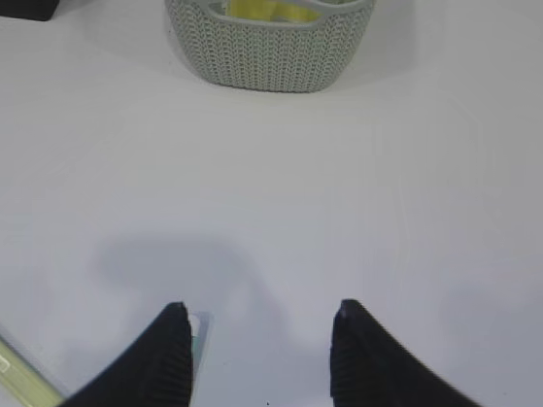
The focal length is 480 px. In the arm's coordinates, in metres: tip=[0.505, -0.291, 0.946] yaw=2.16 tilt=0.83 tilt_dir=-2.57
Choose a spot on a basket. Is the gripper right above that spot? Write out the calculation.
Basket: at (260, 55)
Going straight down, the gripper lands at: (249, 372)
Error right in the image ≈ 0.009 m
Error up in the image ≈ 0.211 m
Image right, in the arm's axes = (cos(yaw), sin(yaw)) = (cos(2.16), sin(2.16)) = (-0.556, 0.831)
Image up, in the arm's axes = (-sin(yaw), cos(yaw)) = (-0.831, -0.556)
Move = error right * image right + error up * image up = 0.009 * (-0.556, 0.831) + 0.211 * (-0.831, -0.556) = (-0.180, -0.110) m
Target = tip + move = (0.505, -0.291) + (-0.180, -0.110) = (0.325, -0.401) m
Distance to move = sqrt((-0.180)^2 + (-0.110)^2) = 0.211 m
Lined up (within 0.02 m)? 0.211 >= 0.02, so no
